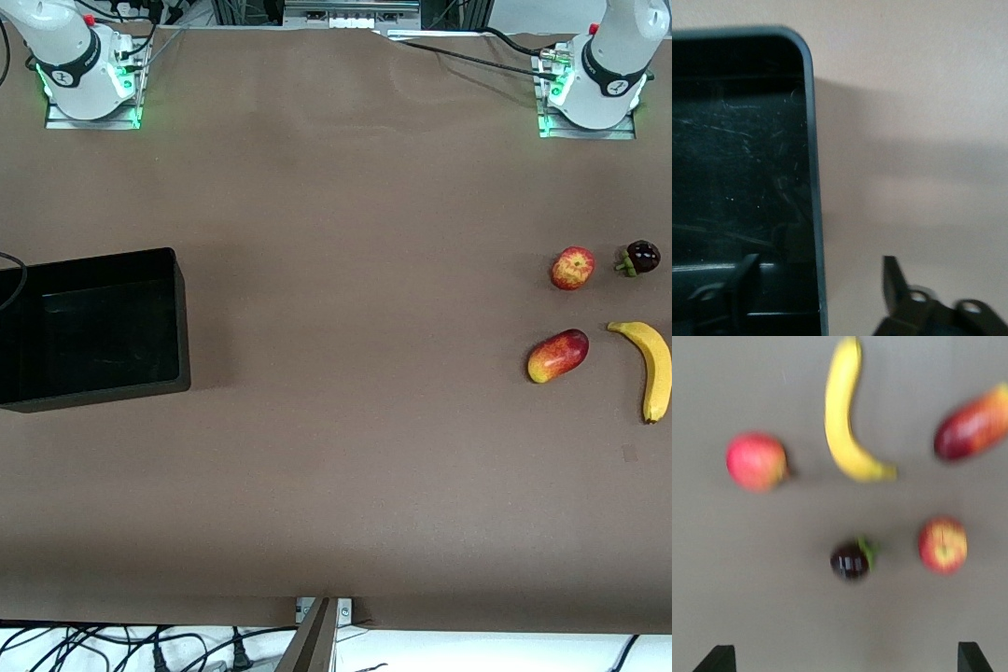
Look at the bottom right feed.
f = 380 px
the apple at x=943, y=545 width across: 7cm.
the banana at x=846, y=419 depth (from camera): 50cm.
